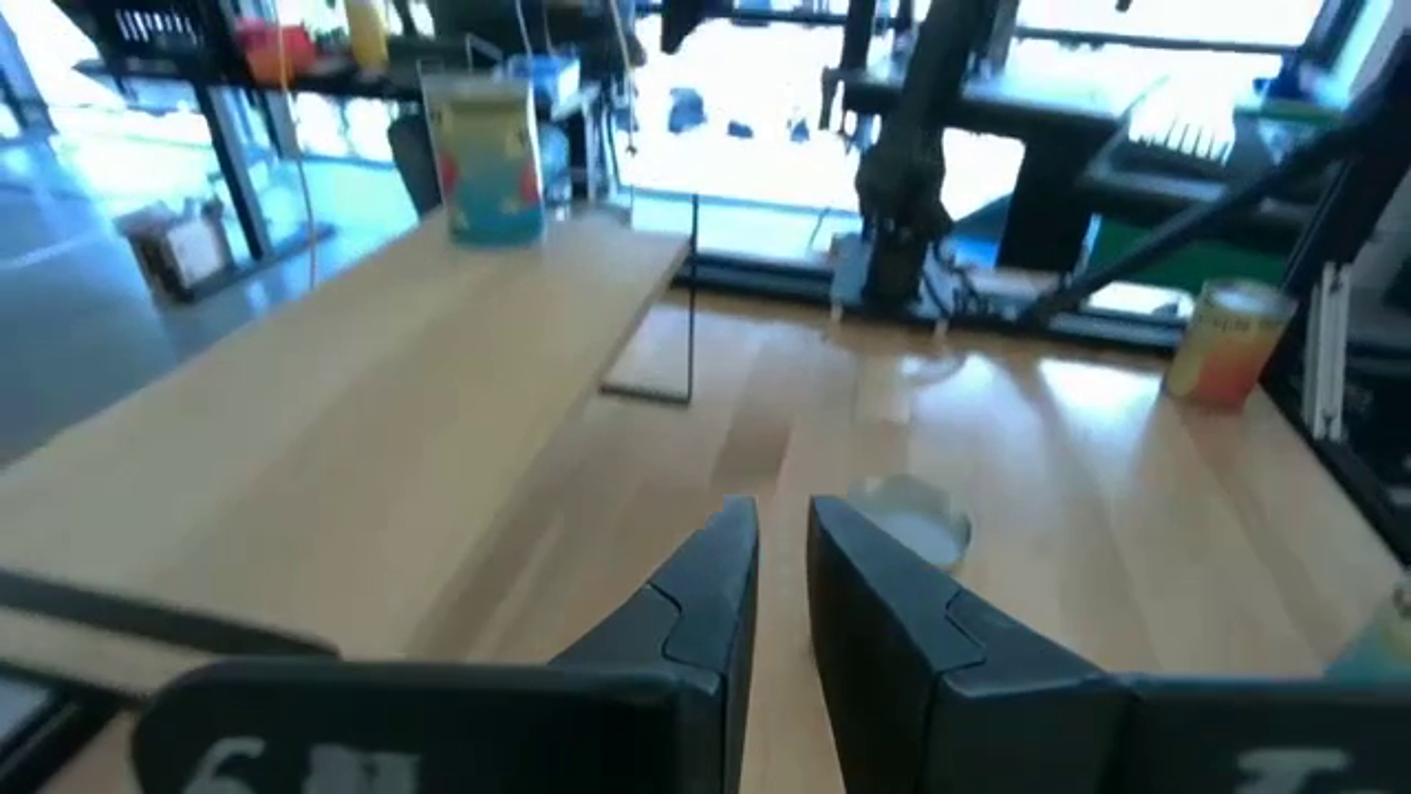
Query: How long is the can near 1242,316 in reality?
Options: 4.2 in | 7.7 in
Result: 4.2 in
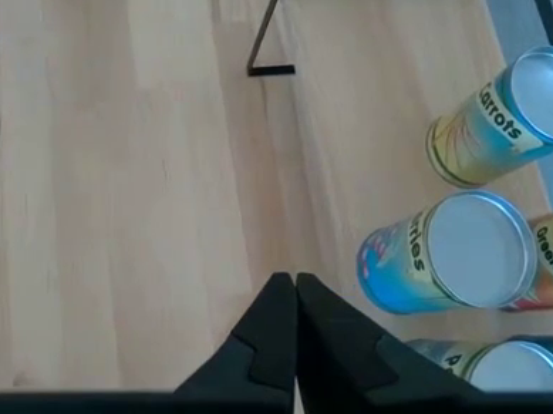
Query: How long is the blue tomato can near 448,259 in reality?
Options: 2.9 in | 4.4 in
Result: 4.4 in
